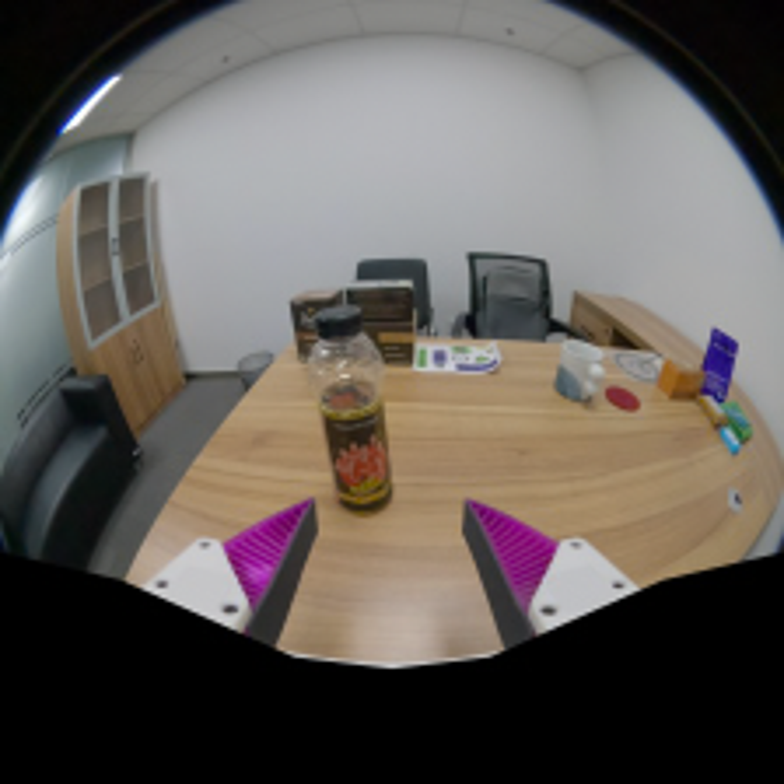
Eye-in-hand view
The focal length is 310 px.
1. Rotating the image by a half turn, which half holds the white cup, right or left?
left
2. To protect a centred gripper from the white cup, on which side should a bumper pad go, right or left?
right
